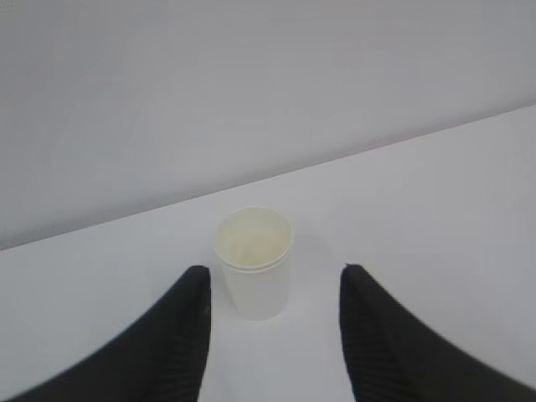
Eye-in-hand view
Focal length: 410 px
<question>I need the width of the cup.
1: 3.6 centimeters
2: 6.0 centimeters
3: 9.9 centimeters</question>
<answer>2</answer>
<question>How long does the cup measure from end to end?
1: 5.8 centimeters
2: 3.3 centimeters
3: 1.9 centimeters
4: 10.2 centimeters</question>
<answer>4</answer>
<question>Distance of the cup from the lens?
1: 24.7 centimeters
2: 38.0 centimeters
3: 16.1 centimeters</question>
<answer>2</answer>
